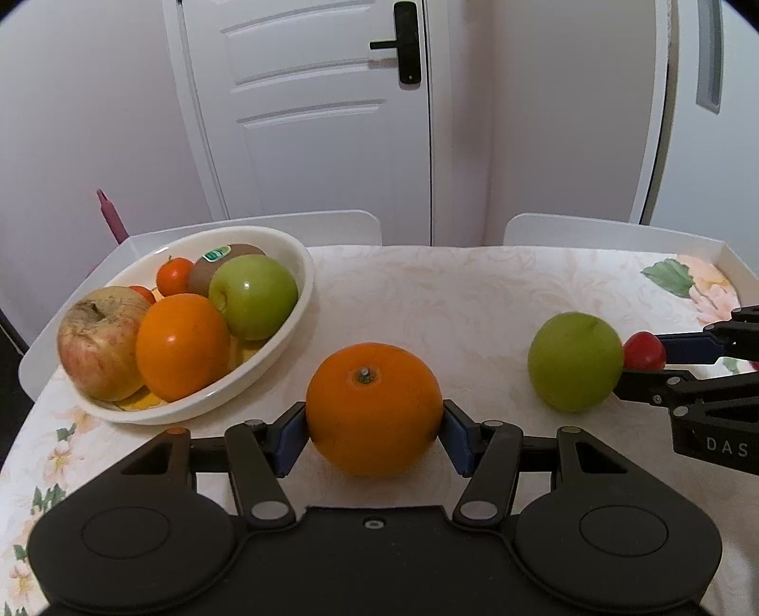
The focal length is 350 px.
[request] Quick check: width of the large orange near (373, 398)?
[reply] I'd estimate 5.2 cm.
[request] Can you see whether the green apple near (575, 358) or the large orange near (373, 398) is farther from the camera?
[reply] The more distant is the green apple.
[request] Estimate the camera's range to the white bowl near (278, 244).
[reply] That's 26.6 cm.
